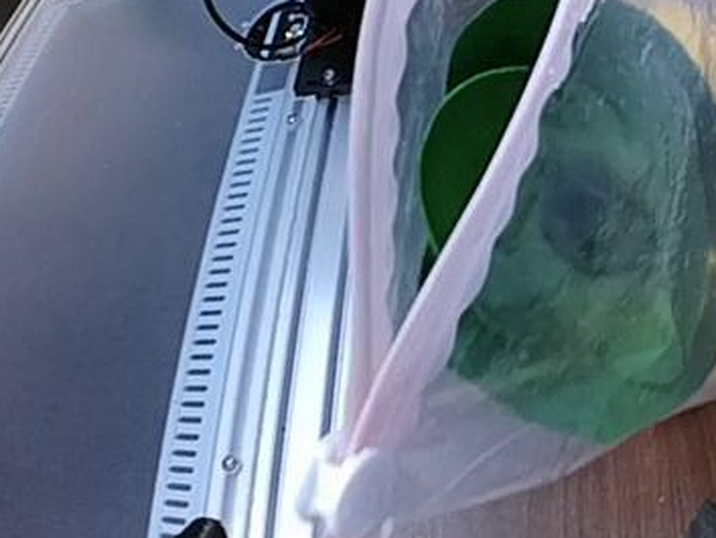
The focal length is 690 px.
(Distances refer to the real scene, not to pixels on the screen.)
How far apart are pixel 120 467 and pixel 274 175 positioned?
9.48 inches

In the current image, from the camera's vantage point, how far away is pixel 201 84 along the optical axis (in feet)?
2.001

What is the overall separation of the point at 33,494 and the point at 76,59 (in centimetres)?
48.7

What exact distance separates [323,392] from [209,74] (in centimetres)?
34.2

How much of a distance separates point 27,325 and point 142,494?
7.64 inches

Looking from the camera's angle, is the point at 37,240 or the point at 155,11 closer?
the point at 37,240

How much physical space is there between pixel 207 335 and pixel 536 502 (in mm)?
240

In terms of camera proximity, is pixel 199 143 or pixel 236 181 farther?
pixel 199 143

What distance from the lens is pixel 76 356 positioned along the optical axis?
490mm

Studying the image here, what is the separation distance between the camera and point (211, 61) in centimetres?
62.4

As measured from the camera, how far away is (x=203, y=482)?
0.406m

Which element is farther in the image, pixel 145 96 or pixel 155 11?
pixel 155 11

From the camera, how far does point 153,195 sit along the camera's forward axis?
0.551 metres

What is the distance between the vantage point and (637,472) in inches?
12.94

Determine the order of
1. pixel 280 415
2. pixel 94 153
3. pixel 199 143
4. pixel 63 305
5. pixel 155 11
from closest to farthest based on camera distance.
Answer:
pixel 280 415 → pixel 63 305 → pixel 199 143 → pixel 94 153 → pixel 155 11

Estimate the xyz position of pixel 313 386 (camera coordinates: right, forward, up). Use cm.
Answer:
(-2.8, 41.7, -7.2)

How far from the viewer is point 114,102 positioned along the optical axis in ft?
2.103

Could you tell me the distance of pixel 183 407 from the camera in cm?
43.9

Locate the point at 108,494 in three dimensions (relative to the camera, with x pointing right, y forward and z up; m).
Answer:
(-0.166, 0.422, -0.150)

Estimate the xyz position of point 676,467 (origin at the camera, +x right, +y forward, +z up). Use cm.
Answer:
(16.1, 32.2, -10.8)

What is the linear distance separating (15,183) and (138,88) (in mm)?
158

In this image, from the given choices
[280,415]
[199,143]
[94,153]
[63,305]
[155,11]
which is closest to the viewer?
[280,415]

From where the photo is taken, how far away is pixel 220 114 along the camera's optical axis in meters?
0.578
